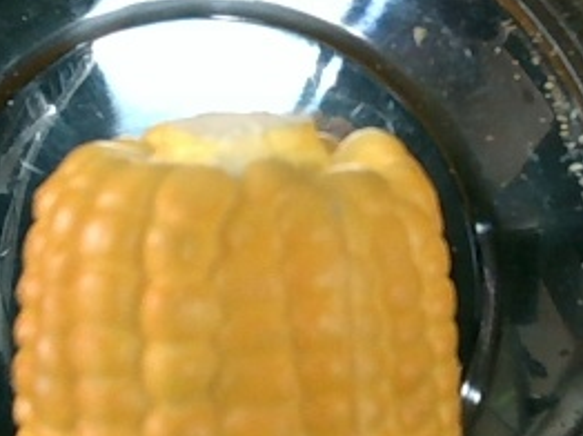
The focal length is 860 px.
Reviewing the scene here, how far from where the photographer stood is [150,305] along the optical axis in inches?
3.97

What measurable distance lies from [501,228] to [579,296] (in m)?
0.022

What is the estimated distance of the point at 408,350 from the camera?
0.107 metres

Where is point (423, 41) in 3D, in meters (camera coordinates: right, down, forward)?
(0.028, -0.037, 0.177)

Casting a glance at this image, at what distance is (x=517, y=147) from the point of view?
0.594 ft

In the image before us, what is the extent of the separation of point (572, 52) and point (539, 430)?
0.234 ft

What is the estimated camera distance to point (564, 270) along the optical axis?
184 mm

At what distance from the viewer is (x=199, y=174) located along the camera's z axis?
0.104 meters

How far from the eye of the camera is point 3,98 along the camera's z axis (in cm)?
19.3

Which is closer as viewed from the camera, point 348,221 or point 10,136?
point 348,221

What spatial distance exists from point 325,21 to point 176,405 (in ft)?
0.338

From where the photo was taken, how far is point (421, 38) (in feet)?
0.581

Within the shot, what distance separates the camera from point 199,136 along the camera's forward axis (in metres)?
0.111

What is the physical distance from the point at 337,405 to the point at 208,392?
0.049 feet

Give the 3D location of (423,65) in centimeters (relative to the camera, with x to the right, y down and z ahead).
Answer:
(2.8, -3.2, 18.0)

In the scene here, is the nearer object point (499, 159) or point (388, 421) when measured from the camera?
point (388, 421)

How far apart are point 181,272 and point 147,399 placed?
1.5 cm

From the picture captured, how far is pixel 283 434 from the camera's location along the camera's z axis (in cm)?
10.2

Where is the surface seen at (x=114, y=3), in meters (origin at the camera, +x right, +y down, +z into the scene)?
(-0.038, -0.046, 0.184)

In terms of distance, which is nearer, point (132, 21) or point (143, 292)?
point (143, 292)

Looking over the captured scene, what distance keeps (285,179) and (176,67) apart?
91 mm
